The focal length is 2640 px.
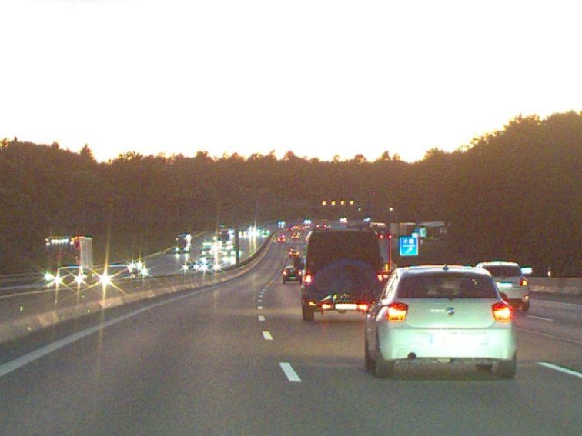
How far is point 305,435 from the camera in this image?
2318 centimetres

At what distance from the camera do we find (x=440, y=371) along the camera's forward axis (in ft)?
105

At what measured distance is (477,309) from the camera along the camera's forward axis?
3148 centimetres

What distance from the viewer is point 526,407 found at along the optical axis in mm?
28002

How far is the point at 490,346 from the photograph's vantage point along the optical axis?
31.4 m
